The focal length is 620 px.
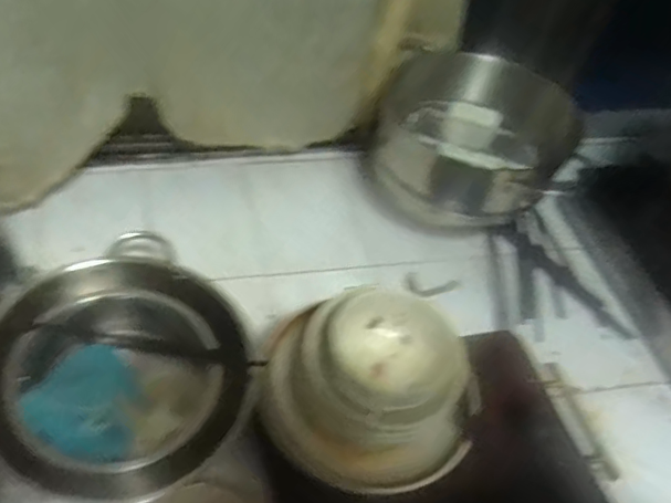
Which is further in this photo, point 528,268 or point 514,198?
point 528,268

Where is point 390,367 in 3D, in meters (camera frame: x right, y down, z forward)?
(0.051, 0.113, 0.608)

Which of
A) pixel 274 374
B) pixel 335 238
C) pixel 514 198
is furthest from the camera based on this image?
pixel 335 238

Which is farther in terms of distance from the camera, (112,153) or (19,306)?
(112,153)

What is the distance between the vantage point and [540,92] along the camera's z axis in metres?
0.954

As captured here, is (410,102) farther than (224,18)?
Yes

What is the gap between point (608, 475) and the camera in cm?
71.9

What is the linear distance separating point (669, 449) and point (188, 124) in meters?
0.728

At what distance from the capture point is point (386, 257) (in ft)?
3.002

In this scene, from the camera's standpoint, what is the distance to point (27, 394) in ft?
1.908

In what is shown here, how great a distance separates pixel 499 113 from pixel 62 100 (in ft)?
2.014

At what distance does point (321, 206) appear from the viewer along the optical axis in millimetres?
899

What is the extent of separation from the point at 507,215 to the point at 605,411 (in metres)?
0.263

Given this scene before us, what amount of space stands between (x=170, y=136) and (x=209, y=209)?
0.113 metres

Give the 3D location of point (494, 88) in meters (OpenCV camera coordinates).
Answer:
(0.221, -0.229, 0.961)

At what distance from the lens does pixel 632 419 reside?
2.568 ft

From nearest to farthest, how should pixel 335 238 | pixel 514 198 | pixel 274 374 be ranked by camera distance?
pixel 274 374, pixel 514 198, pixel 335 238

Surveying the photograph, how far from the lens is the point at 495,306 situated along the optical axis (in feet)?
2.846

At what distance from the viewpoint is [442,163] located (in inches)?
29.98

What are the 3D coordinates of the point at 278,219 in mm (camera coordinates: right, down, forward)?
(-84, -44, 880)

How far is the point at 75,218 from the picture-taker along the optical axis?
831 millimetres

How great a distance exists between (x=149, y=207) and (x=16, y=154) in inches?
7.59

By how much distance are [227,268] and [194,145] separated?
178 millimetres
